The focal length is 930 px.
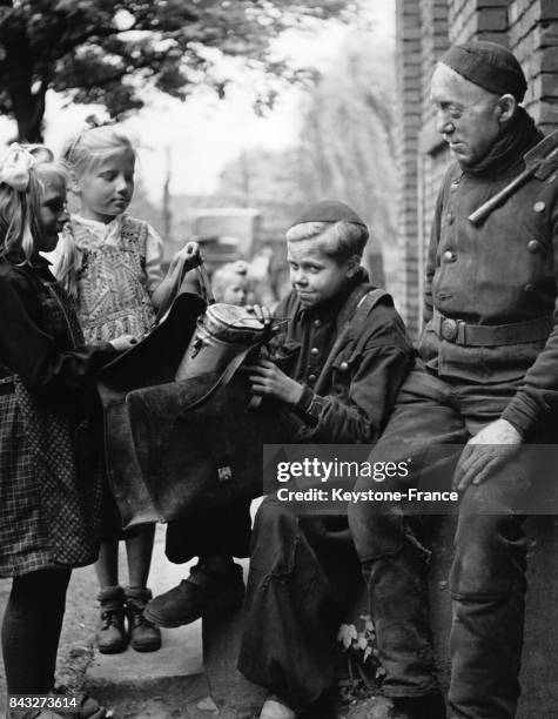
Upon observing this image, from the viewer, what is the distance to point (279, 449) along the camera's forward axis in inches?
118

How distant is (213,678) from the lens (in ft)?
10.4

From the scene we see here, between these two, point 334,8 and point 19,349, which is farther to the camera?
point 334,8

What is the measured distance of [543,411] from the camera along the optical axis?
8.30 ft

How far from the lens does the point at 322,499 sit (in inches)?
117

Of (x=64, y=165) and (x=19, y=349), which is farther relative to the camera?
(x=64, y=165)

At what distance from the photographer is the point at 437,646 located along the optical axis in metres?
2.92

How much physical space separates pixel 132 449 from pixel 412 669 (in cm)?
104

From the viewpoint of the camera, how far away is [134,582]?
350cm

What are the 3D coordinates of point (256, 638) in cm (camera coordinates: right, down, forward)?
(-7, 85, 283)

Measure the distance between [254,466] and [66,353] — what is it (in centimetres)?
68

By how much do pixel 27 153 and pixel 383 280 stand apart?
317 inches

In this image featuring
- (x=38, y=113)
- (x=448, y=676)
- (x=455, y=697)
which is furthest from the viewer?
(x=38, y=113)

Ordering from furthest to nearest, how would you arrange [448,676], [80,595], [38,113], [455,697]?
[38,113]
[80,595]
[448,676]
[455,697]

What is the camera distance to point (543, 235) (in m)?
2.72

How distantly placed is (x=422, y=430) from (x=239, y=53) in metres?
4.53

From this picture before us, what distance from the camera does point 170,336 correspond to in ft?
9.71

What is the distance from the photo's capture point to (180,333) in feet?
9.77

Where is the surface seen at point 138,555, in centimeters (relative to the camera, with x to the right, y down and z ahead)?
(-53, 74, 349)

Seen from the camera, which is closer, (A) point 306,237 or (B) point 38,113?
(A) point 306,237

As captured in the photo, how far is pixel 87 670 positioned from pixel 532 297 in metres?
2.01

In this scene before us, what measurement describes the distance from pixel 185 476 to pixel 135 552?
0.82 meters

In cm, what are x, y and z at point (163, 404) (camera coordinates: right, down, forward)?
(-35, 14, 278)
